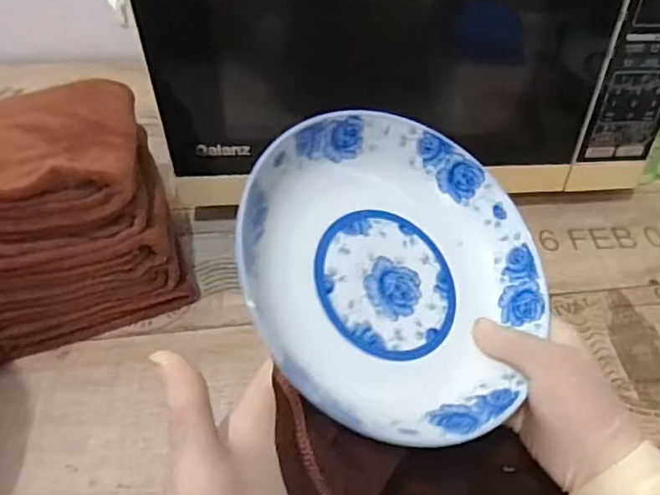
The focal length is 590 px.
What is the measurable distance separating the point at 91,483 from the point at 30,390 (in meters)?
0.10

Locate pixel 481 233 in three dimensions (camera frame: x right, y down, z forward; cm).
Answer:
(10.2, -0.9, 38.0)

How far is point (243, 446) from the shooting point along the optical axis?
0.933 feet

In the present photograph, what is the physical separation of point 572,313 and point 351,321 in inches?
10.54

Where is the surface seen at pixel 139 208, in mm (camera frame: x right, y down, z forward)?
(-133, -28, 447)

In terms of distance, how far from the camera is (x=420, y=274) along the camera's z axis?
35.7cm

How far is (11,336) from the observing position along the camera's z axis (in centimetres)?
46.9

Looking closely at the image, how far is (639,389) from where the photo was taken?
441 mm

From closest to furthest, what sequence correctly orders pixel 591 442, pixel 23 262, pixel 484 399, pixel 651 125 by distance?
pixel 591 442
pixel 484 399
pixel 23 262
pixel 651 125

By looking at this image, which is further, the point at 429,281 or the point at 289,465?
the point at 429,281

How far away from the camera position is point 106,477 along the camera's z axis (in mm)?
414

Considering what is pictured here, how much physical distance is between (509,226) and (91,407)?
323 mm

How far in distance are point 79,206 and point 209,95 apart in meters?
0.21

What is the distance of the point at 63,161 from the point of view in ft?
1.41

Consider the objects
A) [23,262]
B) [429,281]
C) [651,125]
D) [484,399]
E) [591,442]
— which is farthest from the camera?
[651,125]

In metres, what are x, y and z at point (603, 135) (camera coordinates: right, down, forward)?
(0.256, -0.105, 0.518)

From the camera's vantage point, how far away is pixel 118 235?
1.485 ft

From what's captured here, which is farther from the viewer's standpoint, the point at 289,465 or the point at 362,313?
the point at 362,313

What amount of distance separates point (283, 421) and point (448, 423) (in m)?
0.09

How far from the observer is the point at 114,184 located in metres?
0.42

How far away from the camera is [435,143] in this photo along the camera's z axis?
0.37m

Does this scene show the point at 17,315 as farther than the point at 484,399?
Yes

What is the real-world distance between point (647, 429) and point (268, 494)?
0.30 metres
